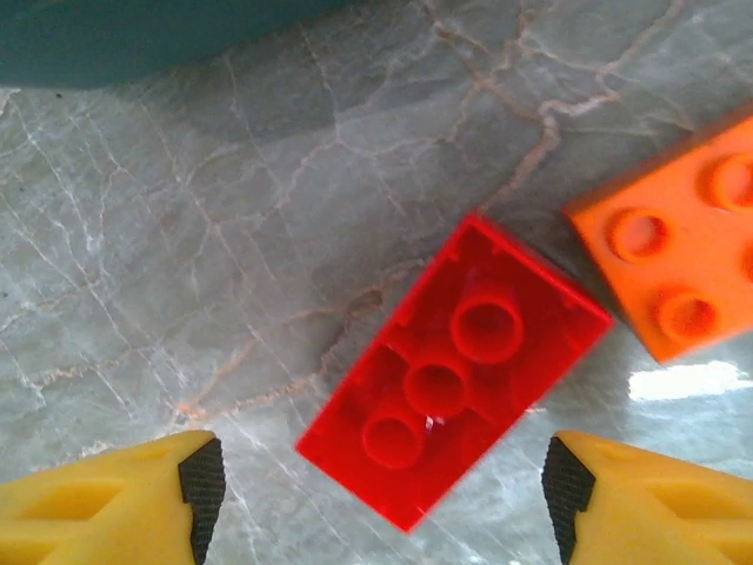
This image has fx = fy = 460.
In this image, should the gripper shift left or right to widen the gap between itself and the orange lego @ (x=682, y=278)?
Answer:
Left
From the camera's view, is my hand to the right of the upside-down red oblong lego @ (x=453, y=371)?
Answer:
Nope
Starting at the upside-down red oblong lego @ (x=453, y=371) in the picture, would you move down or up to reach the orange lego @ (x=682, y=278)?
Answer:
Up
